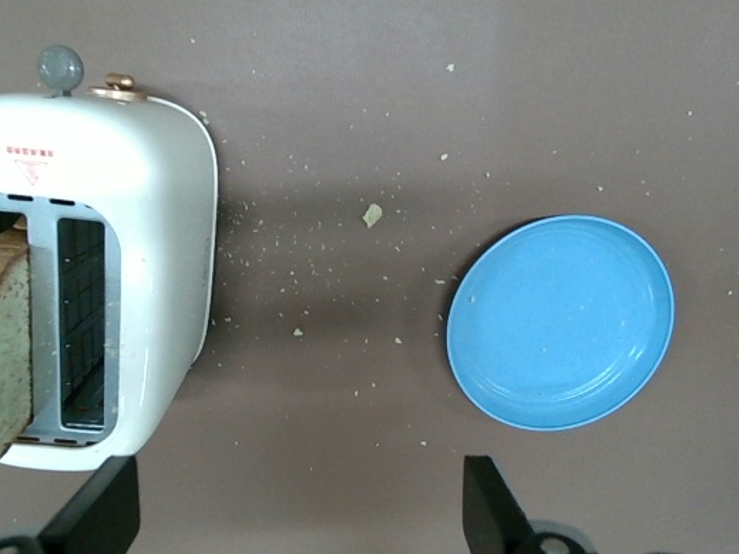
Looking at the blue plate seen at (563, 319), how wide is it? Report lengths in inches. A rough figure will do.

Approx. 8 in

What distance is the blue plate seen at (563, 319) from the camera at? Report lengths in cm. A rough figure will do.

Approx. 49 cm

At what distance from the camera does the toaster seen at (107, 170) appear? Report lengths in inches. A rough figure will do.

Approx. 11 in

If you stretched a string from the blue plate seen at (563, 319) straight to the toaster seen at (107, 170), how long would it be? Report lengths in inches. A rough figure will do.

Approx. 15 in

